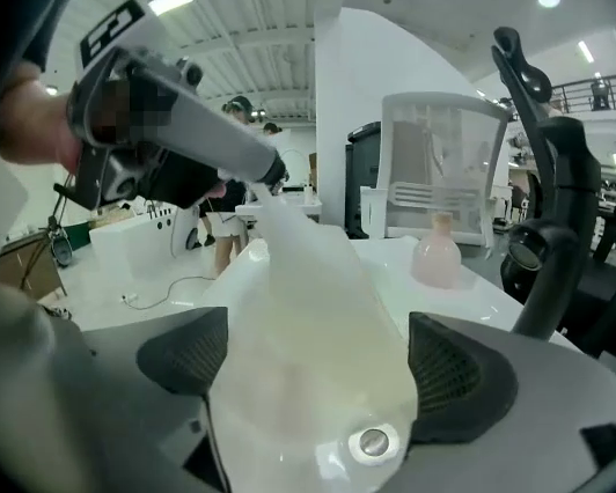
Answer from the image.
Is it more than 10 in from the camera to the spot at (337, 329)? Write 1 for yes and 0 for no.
0
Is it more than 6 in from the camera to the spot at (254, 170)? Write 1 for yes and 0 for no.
0
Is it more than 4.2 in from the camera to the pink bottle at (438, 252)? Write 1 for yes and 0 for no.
1
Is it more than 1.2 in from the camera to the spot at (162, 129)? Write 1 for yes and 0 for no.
1
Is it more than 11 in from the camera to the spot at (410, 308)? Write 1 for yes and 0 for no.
0
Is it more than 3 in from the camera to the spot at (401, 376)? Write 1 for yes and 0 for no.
1
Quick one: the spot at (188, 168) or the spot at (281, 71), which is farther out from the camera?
the spot at (281, 71)
